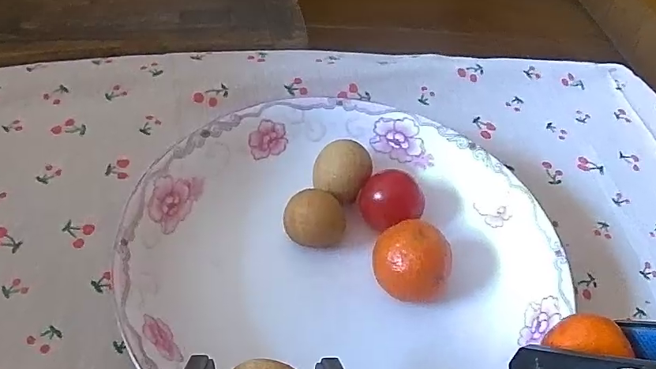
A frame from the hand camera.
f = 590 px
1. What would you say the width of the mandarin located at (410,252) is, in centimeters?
Probably around 3.2 centimeters.
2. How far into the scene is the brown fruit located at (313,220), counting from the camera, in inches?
The camera is 9.7 inches from the brown fruit located at (313,220).
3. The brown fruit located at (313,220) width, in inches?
I'd put it at 1.0 inches.
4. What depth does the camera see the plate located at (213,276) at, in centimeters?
Roughly 24.3 centimeters.
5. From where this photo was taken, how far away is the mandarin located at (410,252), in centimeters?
Its depth is about 22.8 centimeters.
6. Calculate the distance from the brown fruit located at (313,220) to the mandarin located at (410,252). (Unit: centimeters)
I get 4.3 centimeters.
